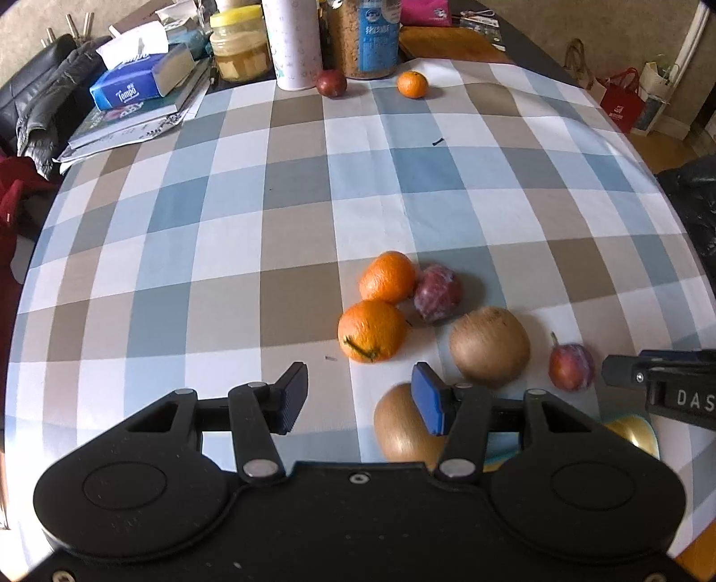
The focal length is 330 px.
From where this photo was taken, how far away is the small orange?
A) 127.5 in
B) 28.6 in
C) 60.4 in
D) 13.6 in

D) 13.6 in

If I'm looking through this camera, how far away is the dark plum @ (331,83)?
A) 7.0 in
B) 13.5 in

B) 13.5 in

What's nearer the camera in this picture, the bottle or the stemmed plum @ (571,366)?
A) the bottle
B) the stemmed plum

B) the stemmed plum

The purple plum @ (437,293): how wide?
A) 2.6 in
B) 1.3 in
C) 5.5 in

B) 1.3 in

the depth at the purple plum @ (437,293)?
A) 4.0 in
B) 8.6 in

B) 8.6 in

